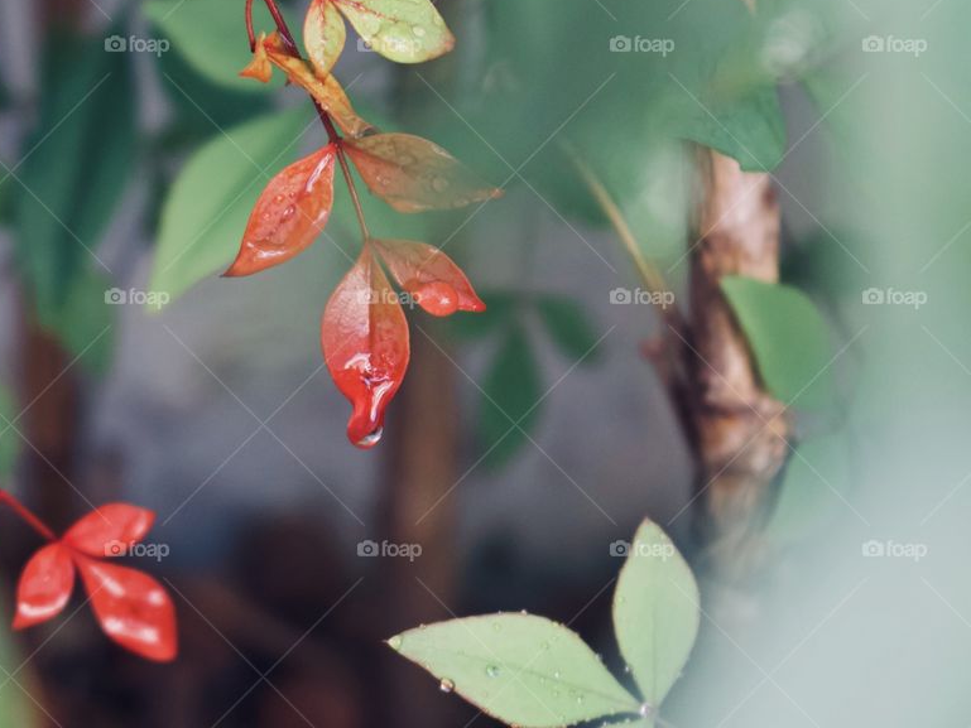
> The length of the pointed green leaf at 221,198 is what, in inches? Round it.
2 in.
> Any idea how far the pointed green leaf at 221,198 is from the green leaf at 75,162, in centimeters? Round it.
3 cm.
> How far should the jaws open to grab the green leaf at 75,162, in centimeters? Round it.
2 cm.
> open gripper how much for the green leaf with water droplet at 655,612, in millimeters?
19 mm.
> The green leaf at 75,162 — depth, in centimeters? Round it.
30 cm.
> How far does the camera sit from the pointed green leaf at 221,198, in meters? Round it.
0.29 m.
